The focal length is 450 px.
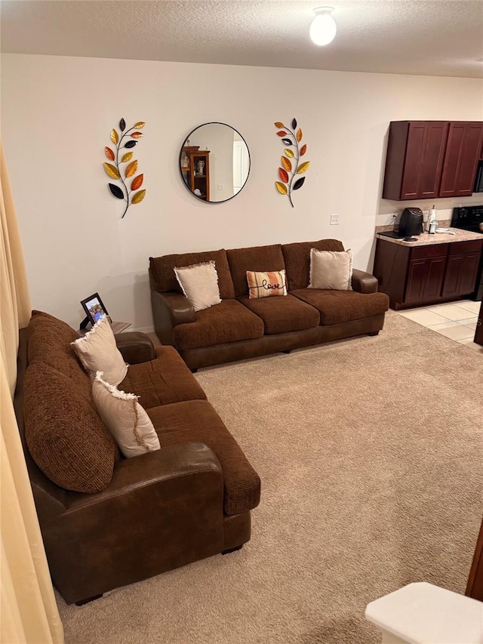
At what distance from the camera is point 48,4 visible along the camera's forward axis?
2342 millimetres

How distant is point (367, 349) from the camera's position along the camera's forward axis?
4.33m

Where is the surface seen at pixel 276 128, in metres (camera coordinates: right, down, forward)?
(0.36, -1.97, 4.57)

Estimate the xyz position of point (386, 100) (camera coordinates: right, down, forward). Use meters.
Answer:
(1.60, -2.45, 4.94)

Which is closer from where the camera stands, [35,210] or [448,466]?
[448,466]

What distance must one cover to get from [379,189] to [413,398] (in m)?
2.85

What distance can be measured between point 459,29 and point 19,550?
3681 millimetres

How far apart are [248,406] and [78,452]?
181 cm

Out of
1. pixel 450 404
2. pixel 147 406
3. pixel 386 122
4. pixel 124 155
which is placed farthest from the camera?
pixel 386 122

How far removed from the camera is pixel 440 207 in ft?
18.8

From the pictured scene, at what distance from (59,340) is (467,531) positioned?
2.41 m

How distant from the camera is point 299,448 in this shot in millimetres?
2928

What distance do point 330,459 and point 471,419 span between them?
1.18 meters

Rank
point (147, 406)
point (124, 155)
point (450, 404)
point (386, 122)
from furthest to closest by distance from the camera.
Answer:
1. point (386, 122)
2. point (124, 155)
3. point (450, 404)
4. point (147, 406)

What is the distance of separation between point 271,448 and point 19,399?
62.6 inches

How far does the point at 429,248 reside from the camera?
5043 mm

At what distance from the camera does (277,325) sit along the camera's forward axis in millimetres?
4035

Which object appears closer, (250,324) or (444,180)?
(250,324)

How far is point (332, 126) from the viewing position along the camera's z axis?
4801mm

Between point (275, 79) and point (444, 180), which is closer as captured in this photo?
point (275, 79)

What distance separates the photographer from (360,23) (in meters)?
2.78

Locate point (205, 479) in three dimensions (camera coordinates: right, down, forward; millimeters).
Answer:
(-155, 678, 1930)

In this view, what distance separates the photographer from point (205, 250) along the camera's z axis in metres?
4.70
